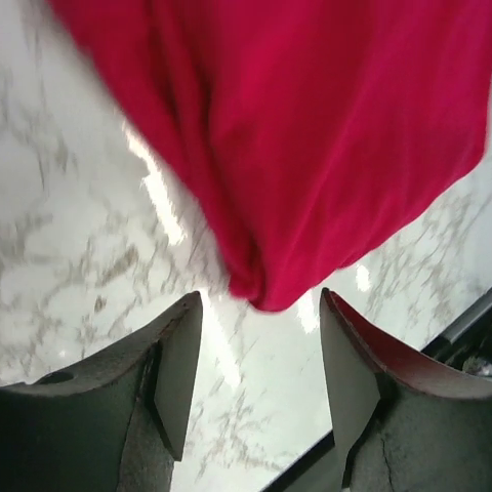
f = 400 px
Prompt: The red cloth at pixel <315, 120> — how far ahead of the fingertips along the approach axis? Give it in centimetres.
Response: 9.1 cm

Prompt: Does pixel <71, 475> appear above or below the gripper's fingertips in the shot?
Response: below

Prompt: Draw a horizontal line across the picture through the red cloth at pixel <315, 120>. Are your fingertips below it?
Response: yes

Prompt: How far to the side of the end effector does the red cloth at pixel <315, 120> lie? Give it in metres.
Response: 0.027 m right

